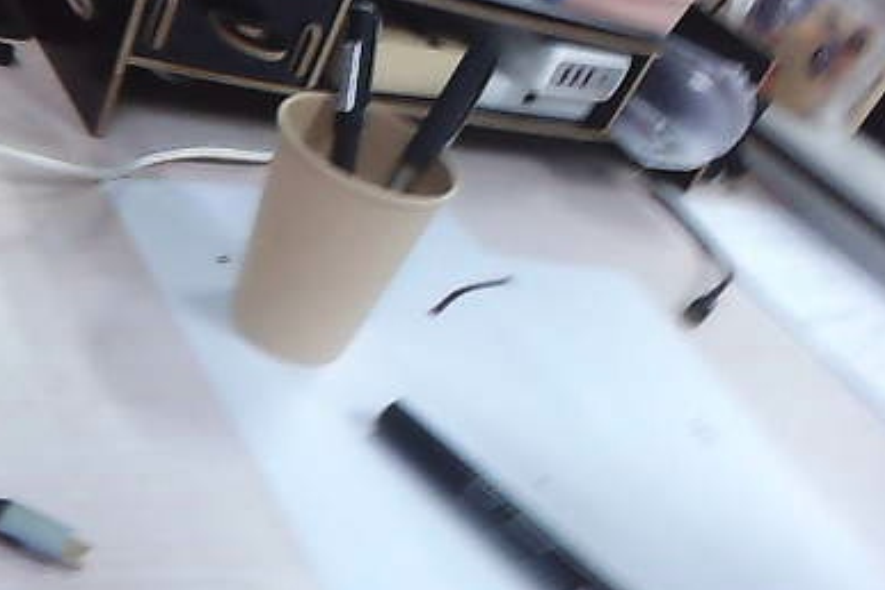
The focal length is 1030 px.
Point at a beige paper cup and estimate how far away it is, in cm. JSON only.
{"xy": [337, 236], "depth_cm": 38.6}
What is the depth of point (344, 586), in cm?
34.0
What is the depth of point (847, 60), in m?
0.860
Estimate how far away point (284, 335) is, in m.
0.418
